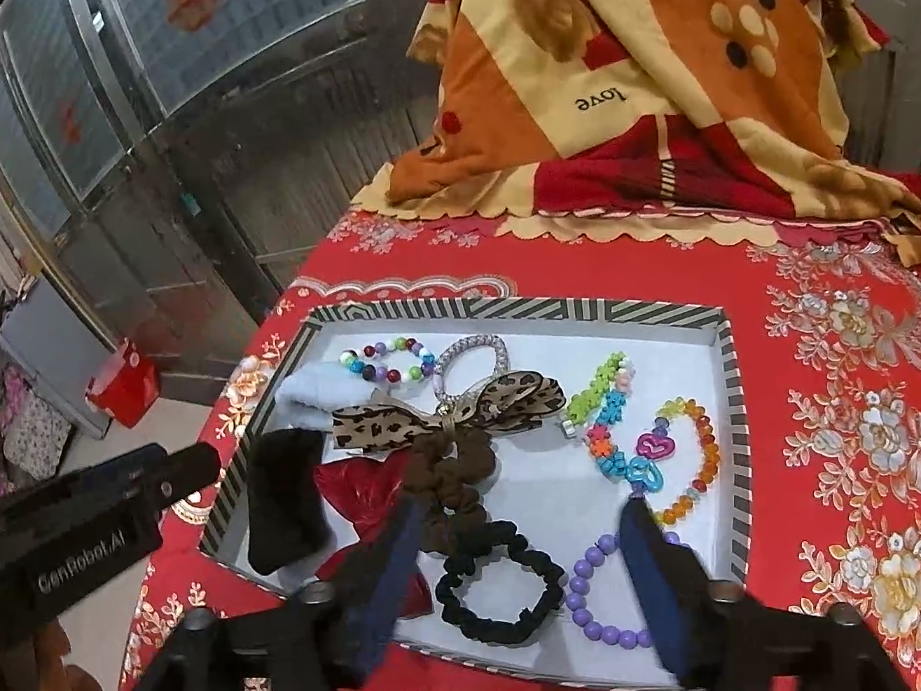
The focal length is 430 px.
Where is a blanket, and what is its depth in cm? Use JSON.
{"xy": [632, 59], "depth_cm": 36.4}
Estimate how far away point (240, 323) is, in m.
1.177
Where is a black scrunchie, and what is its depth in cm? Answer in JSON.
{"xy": [475, 544], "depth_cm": 22.0}
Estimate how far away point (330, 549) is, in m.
0.248
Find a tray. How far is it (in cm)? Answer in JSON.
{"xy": [545, 487], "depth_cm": 24.9}
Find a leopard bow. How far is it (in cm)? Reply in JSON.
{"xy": [515, 401], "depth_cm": 25.1}
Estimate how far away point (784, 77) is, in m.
0.308
